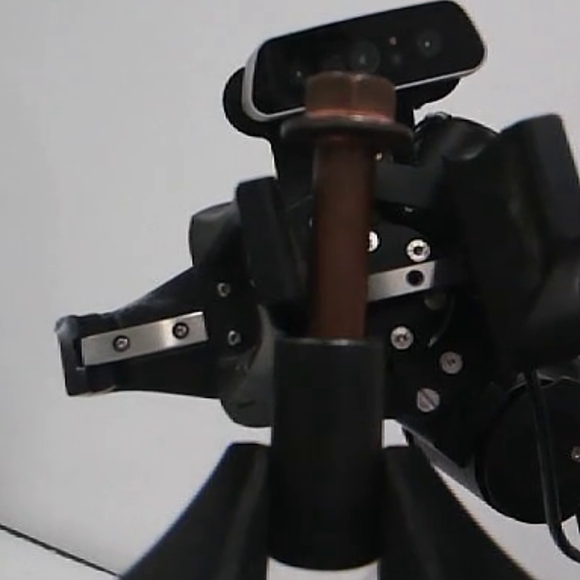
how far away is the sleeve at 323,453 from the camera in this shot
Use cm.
approximately 10.6 cm
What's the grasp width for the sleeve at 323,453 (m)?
approximately 0.016 m
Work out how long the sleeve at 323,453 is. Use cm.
approximately 3.2 cm
